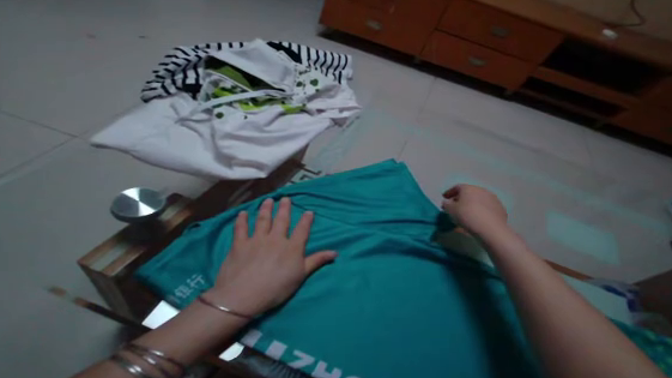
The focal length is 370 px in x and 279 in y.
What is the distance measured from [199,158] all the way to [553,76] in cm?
170.4

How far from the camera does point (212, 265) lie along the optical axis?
0.398 meters

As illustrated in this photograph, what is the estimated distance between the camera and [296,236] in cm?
43.0

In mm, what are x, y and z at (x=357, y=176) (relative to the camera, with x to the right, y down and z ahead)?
(32, -25, 527)

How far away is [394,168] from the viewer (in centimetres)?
54.8

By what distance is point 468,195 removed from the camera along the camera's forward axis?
16.72 inches

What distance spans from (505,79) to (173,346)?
182.1 cm

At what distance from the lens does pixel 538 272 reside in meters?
0.320

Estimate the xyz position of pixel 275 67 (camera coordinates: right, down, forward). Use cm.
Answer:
(-8.8, -23.8, 54.5)

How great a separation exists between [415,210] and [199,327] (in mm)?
296

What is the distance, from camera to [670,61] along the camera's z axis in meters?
1.414

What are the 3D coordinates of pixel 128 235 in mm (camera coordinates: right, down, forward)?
(-249, 72, 499)

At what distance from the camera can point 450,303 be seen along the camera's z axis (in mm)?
425

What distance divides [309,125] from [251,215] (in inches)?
7.64

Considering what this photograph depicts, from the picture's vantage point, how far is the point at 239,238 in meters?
0.418

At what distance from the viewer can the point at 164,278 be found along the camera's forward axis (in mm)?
372

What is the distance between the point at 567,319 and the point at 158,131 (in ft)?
1.711
